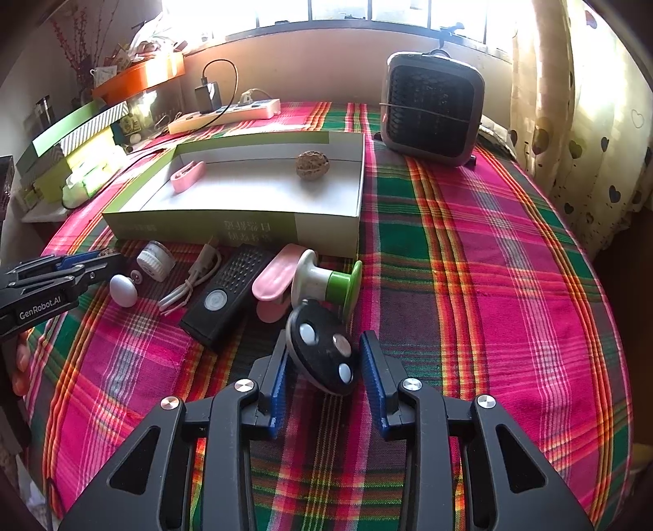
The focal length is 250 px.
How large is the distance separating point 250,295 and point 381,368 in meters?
0.077

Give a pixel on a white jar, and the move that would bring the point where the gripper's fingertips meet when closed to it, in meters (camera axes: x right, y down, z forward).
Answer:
(155, 259), offset (-0.117, -0.046, 0.014)

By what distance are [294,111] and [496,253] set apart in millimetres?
449

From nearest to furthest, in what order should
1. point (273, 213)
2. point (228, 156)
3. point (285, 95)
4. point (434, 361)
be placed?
1. point (434, 361)
2. point (273, 213)
3. point (228, 156)
4. point (285, 95)

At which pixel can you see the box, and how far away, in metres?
(326, 230), 0.148 metres

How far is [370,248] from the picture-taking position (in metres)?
0.172

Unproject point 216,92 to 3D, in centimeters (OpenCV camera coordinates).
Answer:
(-22.8, -38.4, 39.3)

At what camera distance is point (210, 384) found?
0.115 m

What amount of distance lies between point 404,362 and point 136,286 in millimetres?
198

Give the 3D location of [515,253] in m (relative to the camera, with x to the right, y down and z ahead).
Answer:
(0.162, -0.018, 0.168)

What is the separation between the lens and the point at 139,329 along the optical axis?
13.4cm

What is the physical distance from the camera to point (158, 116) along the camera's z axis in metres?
0.462

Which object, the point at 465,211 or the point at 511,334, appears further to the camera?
the point at 465,211

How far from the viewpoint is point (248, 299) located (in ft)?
0.419

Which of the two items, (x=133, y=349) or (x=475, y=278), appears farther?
(x=475, y=278)

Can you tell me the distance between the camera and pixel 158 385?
4.39 inches

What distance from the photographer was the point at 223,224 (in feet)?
0.514

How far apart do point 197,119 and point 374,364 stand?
21.53 inches

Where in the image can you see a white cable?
[192,282]

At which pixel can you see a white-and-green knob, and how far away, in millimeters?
(326, 282), 126 millimeters

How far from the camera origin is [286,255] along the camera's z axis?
142 mm

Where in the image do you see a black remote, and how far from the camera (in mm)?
[228, 296], 125 mm
